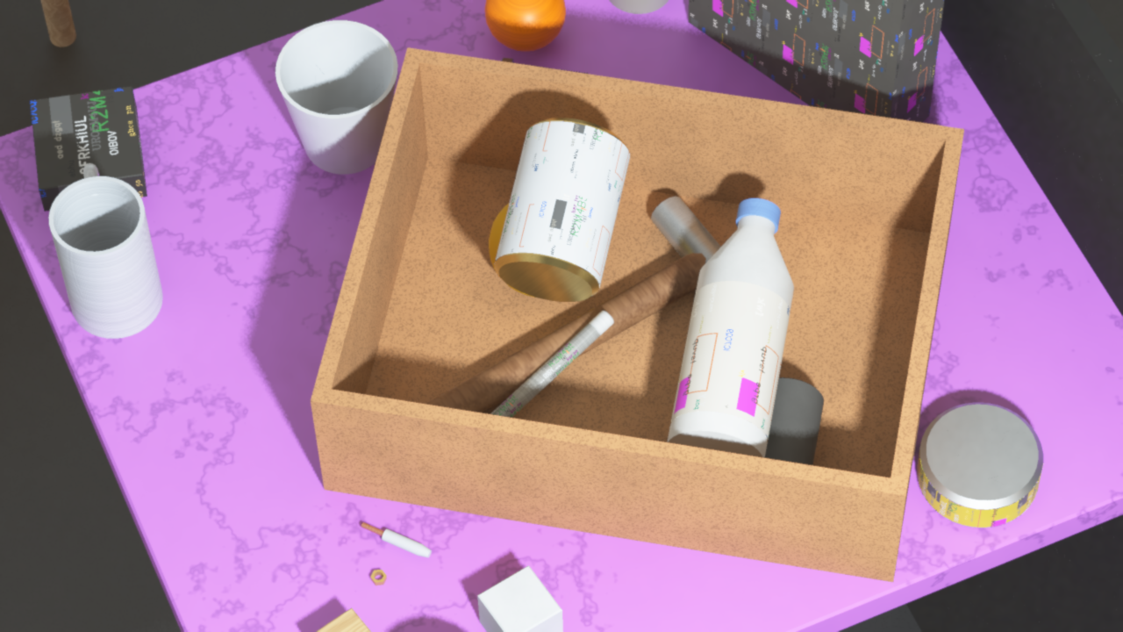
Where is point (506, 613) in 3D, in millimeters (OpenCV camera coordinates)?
(-37, 198, 2220)

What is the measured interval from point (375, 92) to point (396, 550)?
37.2 centimetres

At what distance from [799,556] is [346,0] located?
1.465 m

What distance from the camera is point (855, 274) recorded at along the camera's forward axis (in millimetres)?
2406

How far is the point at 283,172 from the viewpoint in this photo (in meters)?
2.467

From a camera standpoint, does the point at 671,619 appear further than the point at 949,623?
No

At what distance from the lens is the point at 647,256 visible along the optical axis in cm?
241.8

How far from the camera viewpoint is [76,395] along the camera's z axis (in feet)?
10.902

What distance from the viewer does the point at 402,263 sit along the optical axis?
2.418 meters

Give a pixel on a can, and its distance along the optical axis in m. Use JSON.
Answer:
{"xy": [980, 464], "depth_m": 2.282}

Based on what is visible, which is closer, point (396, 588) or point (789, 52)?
point (396, 588)

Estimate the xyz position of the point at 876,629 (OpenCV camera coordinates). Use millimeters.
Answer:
(300, 299, 3166)

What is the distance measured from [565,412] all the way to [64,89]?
52.41 inches

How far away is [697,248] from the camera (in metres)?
2.390

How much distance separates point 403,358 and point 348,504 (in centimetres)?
12.2

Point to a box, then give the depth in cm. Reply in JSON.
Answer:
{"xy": [87, 140], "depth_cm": 245.1}

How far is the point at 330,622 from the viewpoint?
2.228m

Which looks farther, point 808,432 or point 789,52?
point 789,52

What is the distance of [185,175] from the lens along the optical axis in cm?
246.8
